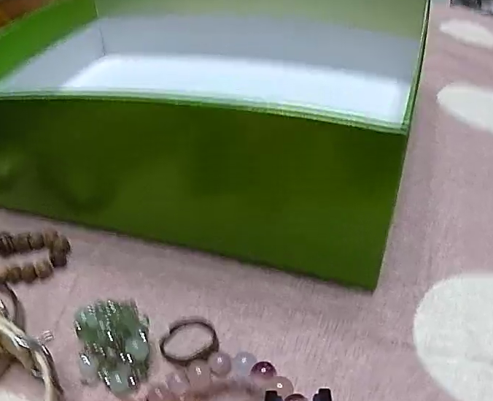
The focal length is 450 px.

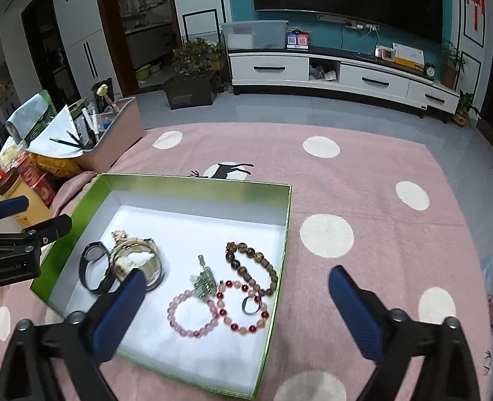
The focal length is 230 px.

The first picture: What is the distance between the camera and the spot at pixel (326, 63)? ~32.5 centimeters.
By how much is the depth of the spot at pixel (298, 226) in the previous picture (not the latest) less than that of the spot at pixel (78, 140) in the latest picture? 22.1 centimeters.
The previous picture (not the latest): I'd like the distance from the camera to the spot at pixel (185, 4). ~33.4 centimeters.
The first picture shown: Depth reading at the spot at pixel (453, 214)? ~20.3 centimeters.
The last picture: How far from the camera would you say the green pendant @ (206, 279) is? ~23.0 centimeters.
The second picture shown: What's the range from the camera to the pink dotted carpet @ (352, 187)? ~33.2 centimeters.
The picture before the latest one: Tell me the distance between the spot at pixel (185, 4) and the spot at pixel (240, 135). ~24.0 centimeters.
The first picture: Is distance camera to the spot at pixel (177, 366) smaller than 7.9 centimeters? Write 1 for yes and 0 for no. 0
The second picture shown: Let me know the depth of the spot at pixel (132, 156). ~44.5 centimeters.
